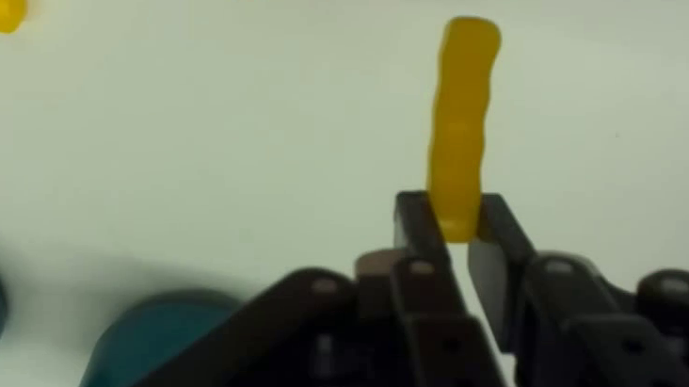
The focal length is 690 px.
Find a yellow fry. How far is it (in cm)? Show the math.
Location: (461, 105)
Endpoints: (432, 126), (484, 132)
Size in the image = √((484 - 432)² + (132 - 126)²) = 52 px
Real size ≈ 1.2 cm
Distance = focal length · real size / size in the image = 690 · 1.2 / 52 = 15.9 cm
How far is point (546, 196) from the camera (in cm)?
29.6
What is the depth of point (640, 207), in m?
0.296
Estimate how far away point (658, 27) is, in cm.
24.7
